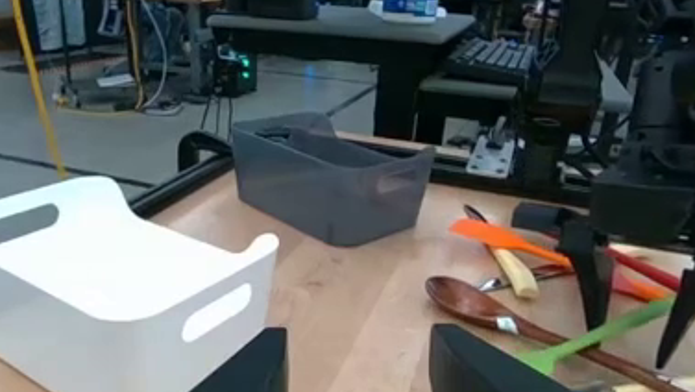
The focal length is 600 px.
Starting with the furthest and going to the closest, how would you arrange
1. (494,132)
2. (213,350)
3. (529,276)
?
(494,132) → (529,276) → (213,350)

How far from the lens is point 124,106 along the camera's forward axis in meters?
4.37

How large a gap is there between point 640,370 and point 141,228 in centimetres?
36.1

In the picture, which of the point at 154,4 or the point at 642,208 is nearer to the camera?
the point at 642,208

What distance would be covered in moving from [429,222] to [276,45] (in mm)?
647

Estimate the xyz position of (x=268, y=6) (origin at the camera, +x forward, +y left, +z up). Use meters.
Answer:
(1.175, 0.154, 0.364)

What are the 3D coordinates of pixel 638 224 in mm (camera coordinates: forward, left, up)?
(365, -170, -18)

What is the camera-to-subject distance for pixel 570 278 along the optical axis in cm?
54.7

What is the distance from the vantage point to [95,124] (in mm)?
3899

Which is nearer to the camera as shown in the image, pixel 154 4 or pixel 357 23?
pixel 357 23

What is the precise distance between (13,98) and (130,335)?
4.85 meters

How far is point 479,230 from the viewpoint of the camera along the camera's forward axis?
58.4 cm

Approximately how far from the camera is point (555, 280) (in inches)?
21.31

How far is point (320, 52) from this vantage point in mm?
1143

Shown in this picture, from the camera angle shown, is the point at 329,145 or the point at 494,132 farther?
the point at 494,132

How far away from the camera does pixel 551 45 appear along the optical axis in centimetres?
69.0

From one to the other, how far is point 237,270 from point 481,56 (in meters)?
0.95

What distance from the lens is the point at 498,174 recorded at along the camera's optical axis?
75.6 centimetres

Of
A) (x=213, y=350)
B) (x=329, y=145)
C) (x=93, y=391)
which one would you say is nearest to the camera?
(x=93, y=391)

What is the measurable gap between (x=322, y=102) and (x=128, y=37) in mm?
1692

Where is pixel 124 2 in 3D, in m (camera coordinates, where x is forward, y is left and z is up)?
(4.425, 1.660, 1.433)

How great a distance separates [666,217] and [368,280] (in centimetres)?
23.3

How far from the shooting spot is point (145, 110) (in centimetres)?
429.0
